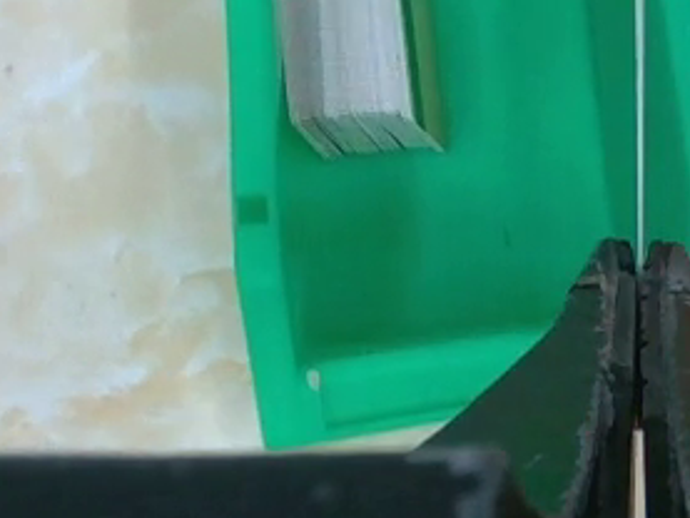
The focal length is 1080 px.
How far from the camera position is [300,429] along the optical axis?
295 mm

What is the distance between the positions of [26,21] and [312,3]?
10.0 centimetres

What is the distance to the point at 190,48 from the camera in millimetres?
346

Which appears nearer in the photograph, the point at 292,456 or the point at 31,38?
the point at 292,456

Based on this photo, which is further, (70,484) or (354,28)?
(354,28)

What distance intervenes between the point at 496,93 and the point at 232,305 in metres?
0.10

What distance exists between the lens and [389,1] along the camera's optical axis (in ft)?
0.95

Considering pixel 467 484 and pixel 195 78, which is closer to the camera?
pixel 467 484

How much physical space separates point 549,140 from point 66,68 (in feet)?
0.48

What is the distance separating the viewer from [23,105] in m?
0.34

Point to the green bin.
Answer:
(444,207)

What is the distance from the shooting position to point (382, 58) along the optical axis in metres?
0.29

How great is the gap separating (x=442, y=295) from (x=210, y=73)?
9.8 cm

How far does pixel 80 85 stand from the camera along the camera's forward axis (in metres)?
0.34

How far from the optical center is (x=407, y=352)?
0.29m

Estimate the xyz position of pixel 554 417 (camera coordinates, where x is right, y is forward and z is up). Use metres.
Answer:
(0.017, 0.088, -0.013)

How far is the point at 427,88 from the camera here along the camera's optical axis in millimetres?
318

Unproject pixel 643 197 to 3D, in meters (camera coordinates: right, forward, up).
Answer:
(0.084, 0.300, 0.017)
